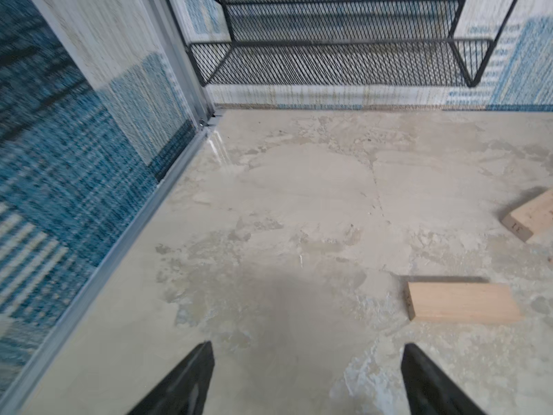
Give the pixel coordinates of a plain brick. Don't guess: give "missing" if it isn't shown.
[462, 303]
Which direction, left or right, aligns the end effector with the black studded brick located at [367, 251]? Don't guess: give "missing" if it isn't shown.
missing
